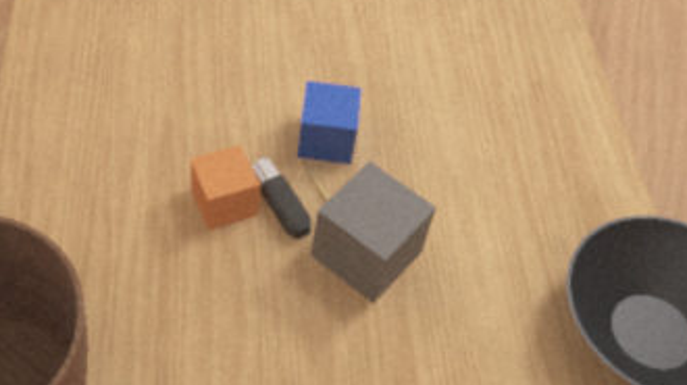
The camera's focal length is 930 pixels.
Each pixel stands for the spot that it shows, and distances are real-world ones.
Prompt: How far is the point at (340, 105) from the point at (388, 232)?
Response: 9.7cm.

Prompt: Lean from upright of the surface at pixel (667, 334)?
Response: 90 deg.

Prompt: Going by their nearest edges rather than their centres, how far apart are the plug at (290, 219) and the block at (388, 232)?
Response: 0.8cm.

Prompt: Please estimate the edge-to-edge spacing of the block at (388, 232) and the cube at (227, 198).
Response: 3.9cm.

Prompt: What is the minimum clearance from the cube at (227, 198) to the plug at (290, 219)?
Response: 0.6cm.

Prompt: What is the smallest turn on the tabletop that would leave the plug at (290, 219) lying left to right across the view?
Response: 59 deg.

